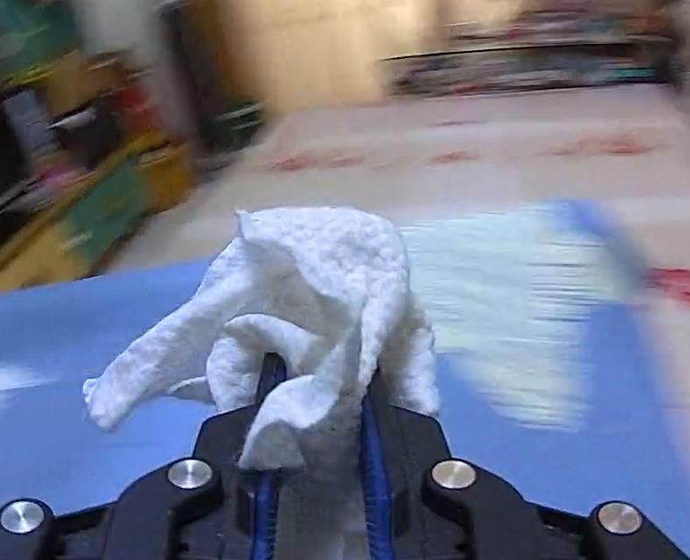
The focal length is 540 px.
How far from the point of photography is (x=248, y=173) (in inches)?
81.16

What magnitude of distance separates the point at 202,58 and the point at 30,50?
81.1cm

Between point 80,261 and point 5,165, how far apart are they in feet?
1.604

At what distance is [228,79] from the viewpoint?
255.0cm

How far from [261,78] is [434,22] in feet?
3.193

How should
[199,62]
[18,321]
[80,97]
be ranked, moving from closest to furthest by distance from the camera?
[18,321] → [80,97] → [199,62]

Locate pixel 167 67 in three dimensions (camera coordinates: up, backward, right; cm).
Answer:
(96.8, -225.3, -80.8)

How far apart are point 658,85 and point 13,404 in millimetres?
2391

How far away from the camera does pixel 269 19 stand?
2562 mm

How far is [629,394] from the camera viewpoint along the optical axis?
10.00 inches

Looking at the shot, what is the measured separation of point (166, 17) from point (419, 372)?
237.2cm

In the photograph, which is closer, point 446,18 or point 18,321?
point 18,321

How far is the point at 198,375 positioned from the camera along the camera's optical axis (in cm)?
12.8

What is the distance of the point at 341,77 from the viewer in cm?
269.2

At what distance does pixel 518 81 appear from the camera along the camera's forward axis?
7.019 feet

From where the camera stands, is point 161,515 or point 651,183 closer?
point 161,515

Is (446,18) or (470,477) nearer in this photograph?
(470,477)

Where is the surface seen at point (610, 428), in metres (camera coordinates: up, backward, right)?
(-0.076, -0.242, 0.133)

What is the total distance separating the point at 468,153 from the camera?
68.11 inches

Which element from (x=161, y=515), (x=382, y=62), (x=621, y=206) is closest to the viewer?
(x=161, y=515)

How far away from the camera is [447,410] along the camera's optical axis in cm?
27.7

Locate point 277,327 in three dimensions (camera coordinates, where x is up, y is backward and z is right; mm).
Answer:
(-10, -113, -14)

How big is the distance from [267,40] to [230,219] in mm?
1368
